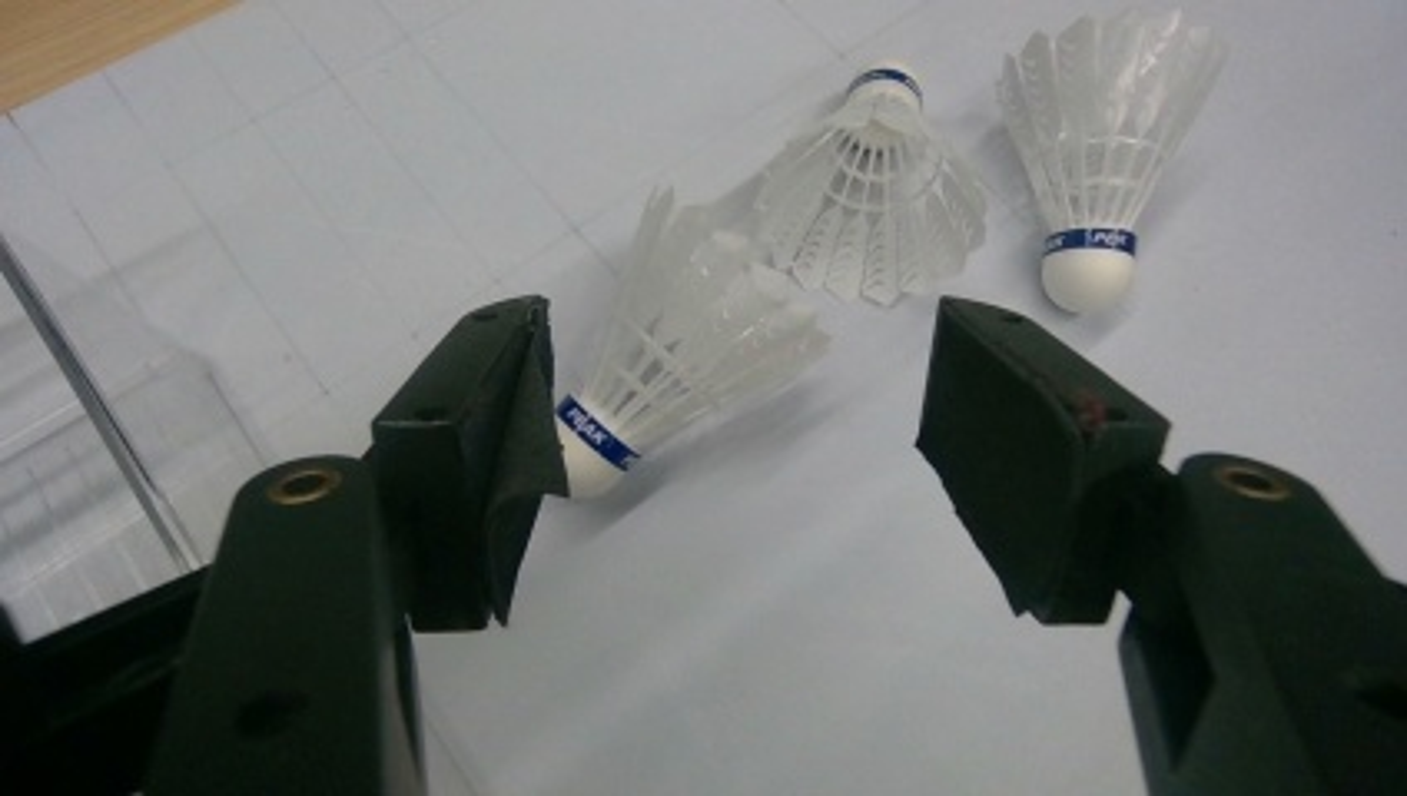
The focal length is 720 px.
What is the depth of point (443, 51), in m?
0.258
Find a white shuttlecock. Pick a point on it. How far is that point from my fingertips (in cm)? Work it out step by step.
Where the fingertips would meet: pixel (736, 367), depth ≈ 10.8 cm
White shuttlecock: pixel (1100, 87), depth ≈ 20.7 cm
Ahead = object depth - fingertip depth = 20.7 - 10.8 = 9.9 cm
Right of the fingertips ≈ 11.0 cm
Down from the fingertips ≈ -8.5 cm
Total distance = sqrt(ahead^2 + right^2 + down^2) = sqrt(9.9^2 + 11.0^2 + (-8.5)^2) = 17.1 cm
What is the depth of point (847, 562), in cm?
20.2
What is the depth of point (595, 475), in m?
0.189
